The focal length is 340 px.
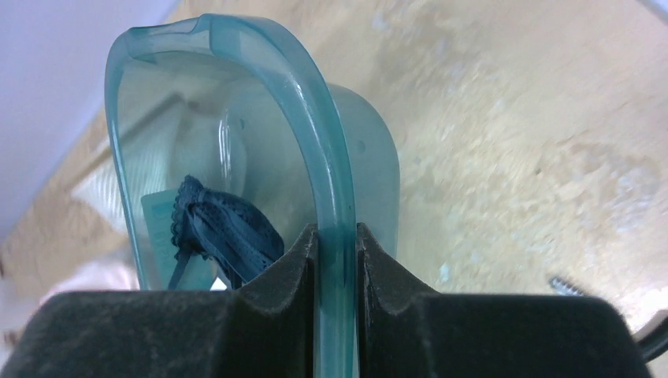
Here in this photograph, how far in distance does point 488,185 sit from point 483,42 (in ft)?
0.426

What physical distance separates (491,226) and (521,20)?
0.181 m

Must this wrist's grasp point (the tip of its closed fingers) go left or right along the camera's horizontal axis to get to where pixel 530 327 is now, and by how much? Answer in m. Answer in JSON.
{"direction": "right", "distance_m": 0.020}

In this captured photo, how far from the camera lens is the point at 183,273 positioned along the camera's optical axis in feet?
0.840

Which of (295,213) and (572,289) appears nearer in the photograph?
(295,213)

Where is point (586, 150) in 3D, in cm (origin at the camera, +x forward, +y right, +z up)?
(27.0, 19.6, 3.6)

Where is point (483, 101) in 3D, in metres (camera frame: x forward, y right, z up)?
(0.305, 0.128, 0.084)

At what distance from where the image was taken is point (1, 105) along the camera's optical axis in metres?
0.506

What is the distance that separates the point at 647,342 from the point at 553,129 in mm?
171

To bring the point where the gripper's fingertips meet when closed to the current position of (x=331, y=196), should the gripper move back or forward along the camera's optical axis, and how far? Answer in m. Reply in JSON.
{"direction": "back", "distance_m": 0.025}

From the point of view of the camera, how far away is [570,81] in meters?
0.276

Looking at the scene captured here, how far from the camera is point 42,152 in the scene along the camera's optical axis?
0.603 metres

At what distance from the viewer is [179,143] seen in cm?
25.0

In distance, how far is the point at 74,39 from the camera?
1.583ft

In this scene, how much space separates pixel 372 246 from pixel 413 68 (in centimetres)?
27.0

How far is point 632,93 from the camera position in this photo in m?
0.258

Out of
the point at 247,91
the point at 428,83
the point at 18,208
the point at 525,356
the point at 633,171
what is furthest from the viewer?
the point at 18,208

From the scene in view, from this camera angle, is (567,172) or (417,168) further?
(417,168)

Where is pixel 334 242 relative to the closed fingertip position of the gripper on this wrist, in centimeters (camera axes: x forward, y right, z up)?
(-2.4, -0.1, -0.2)

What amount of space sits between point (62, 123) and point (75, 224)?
0.173m

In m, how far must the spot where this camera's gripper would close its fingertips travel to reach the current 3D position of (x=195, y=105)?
0.154

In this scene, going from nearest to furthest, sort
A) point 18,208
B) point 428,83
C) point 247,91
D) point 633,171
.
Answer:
point 247,91 < point 633,171 < point 428,83 < point 18,208

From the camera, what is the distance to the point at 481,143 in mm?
304

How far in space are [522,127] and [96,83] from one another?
622mm

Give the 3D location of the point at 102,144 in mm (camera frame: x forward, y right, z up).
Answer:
(554, -391, 82)

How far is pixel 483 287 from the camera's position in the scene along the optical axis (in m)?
0.299

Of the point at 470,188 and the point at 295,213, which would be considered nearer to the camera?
the point at 295,213
